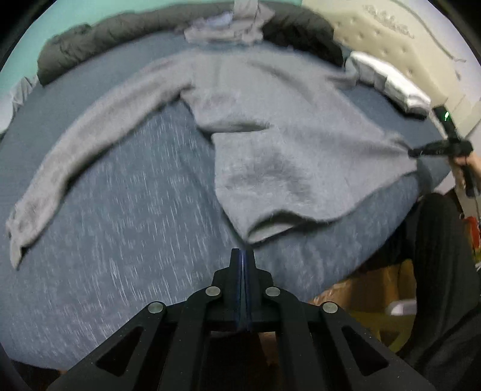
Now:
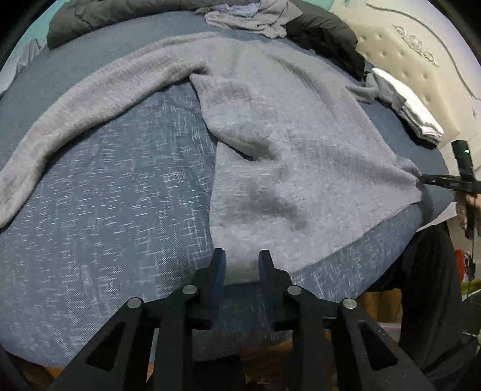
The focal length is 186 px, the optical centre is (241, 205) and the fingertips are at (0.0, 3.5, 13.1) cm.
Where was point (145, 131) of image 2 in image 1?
[150, 148]
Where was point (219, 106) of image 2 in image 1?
[209, 111]
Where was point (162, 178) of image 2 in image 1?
[170, 184]
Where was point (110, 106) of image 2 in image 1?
[116, 131]
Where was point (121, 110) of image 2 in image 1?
[126, 133]
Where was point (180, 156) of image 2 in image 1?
[182, 165]
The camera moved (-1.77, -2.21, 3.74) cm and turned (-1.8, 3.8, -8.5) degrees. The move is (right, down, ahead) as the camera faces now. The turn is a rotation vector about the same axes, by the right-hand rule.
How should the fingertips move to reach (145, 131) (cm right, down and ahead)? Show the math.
Match in image 1: (150, 148)
Lens distortion: too large to triangulate
Depth: about 20.3 cm
Right of the camera: about -12.5 cm
Down from the camera: about -9.5 cm
From the fingertips = (right, down, depth) - fingertips = (-12.5, -9.5, 20.3) - (0.0, 3.5, 13.1) = (-12.5, -13.0, 7.2) cm
Would closing now pinch that exact spot? no
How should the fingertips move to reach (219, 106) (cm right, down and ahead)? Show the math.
Match in image 1: (209, 111)
Lens distortion: too large to triangulate
Depth: about 23.0 cm
Right of the camera: about -3.1 cm
Down from the camera: about -13.8 cm
From the fingertips = (right, down, depth) - fingertips = (-3.1, -13.8, 23.0) - (0.0, 3.5, 13.1) = (-3.1, -17.3, 9.9) cm
Would closing now pinch that exact spot? no
